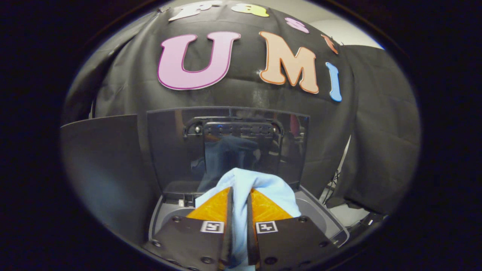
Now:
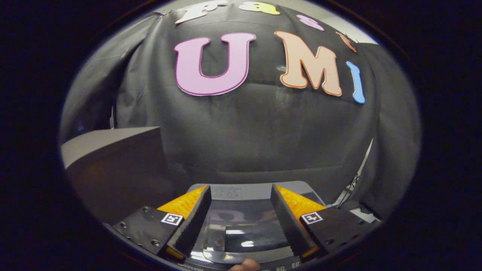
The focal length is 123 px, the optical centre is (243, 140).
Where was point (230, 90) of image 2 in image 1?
[210, 85]
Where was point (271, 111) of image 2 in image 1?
[249, 106]
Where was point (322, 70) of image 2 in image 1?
[300, 69]
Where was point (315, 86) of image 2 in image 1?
[293, 83]
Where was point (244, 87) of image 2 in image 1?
[224, 83]
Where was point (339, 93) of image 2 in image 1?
[316, 91]
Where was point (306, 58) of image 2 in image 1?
[286, 57]
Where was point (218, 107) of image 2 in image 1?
[196, 101]
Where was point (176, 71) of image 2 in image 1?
[159, 65]
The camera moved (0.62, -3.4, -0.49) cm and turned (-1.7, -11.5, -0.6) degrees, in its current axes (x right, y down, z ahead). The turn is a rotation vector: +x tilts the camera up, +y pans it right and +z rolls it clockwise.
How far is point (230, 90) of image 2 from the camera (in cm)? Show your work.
Match in image 1: (210, 85)
Lens distortion: too large to triangulate
Depth by eye ≈ 36.3 cm
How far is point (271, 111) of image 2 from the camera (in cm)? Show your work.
Match in image 1: (249, 106)
Lens distortion: too large to triangulate
Depth by eye ≈ 39.1 cm
